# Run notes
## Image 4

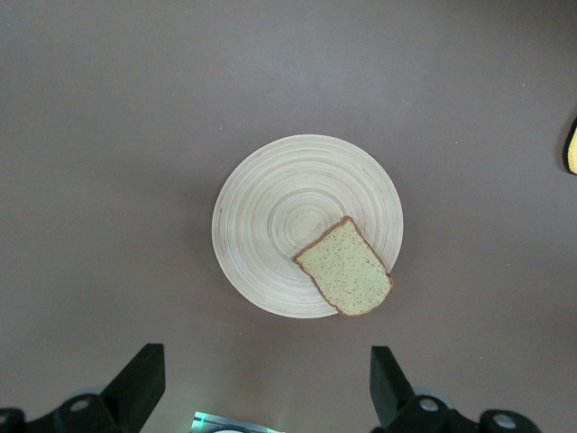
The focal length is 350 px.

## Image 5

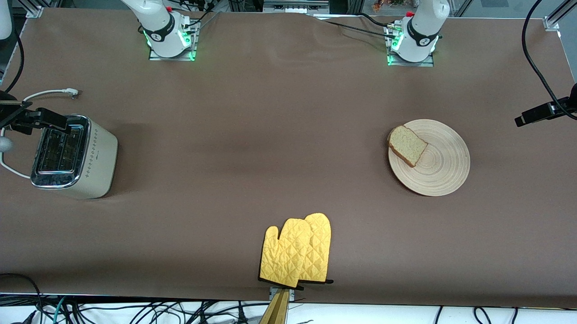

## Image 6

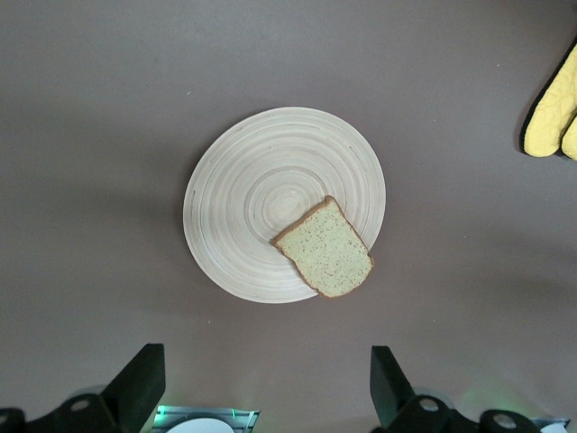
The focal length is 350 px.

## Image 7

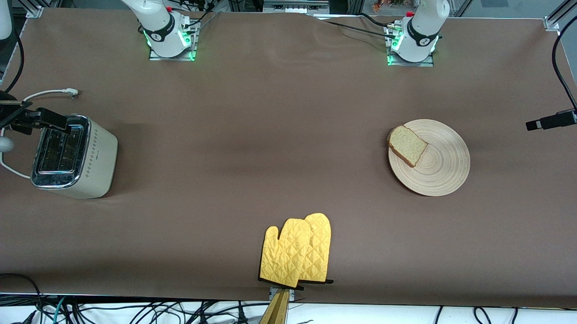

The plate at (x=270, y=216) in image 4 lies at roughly 22 inches from the camera.
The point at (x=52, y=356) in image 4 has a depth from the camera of 25 inches.
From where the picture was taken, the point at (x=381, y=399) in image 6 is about 5 inches away.
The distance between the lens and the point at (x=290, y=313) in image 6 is 25 inches.
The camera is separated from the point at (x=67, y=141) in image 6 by 17 inches.
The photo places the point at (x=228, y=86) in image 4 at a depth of 21 inches.
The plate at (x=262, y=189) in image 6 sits 20 inches from the camera.
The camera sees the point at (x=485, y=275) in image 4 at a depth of 24 inches.
